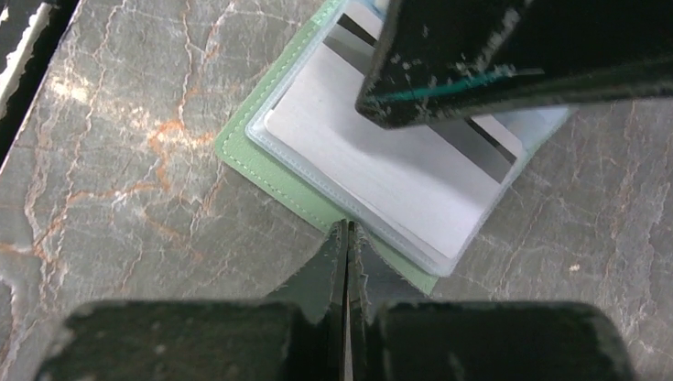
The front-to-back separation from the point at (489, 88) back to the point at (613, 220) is 4 inches.
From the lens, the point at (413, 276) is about 7 inches away.
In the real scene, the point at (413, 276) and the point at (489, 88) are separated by 4 inches, point to point.
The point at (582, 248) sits 7 inches from the camera.
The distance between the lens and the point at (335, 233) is 5 inches.
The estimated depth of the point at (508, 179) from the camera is 6 inches.
